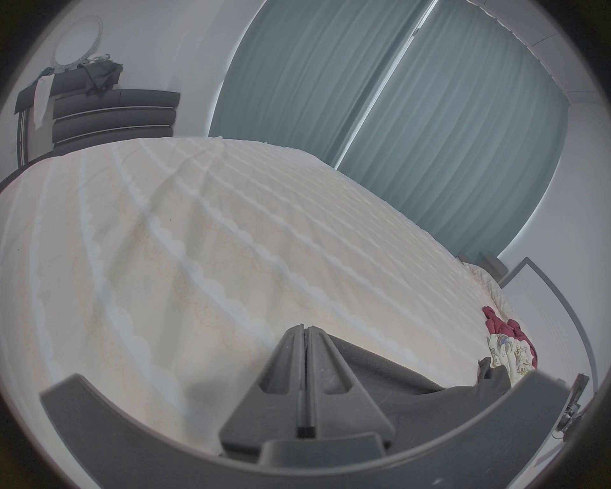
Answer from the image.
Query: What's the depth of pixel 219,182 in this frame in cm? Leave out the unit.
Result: 27.1
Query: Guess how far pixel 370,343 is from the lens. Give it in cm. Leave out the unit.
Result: 16.0
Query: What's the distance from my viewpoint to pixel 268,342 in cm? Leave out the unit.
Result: 12.0
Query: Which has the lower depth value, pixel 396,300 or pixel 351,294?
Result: pixel 351,294
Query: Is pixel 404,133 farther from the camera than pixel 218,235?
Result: yes
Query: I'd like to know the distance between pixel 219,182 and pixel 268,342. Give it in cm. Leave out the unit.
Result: 27.5
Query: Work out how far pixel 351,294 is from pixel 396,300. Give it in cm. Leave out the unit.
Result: 9.7
